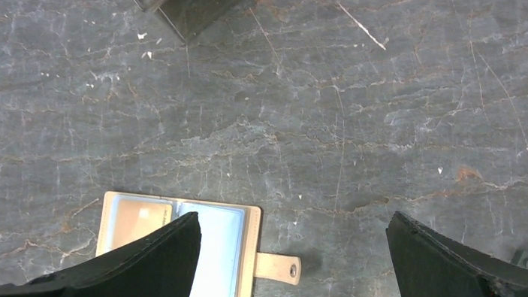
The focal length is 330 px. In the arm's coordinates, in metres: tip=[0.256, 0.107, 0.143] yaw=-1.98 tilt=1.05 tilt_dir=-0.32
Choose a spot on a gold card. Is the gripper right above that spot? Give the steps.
Gold card: at (143, 217)
Where the gripper would land: (320, 224)
Offset right in the picture ≈ -0.167 m
Offset up in the picture ≈ 0.008 m
Picture right, in the arm's axes = (cos(yaw), sin(yaw)) = (cos(-1.98), sin(-1.98)) = (-0.398, -0.917)
Picture up, in the arm's axes = (-sin(yaw), cos(yaw)) = (0.917, -0.398)
Move = offset right × picture right + offset up × picture up = -0.167 × (-0.398, -0.917) + 0.008 × (0.917, -0.398) = (0.074, 0.150) m
Goal = tip + move = (0.256, 0.107) + (0.074, 0.150) = (0.330, 0.257) m
Length of the move = √(0.074² + 0.150²) = 0.167 m
Lined up (within 0.02 m)? 0.167 ≥ 0.02, so no
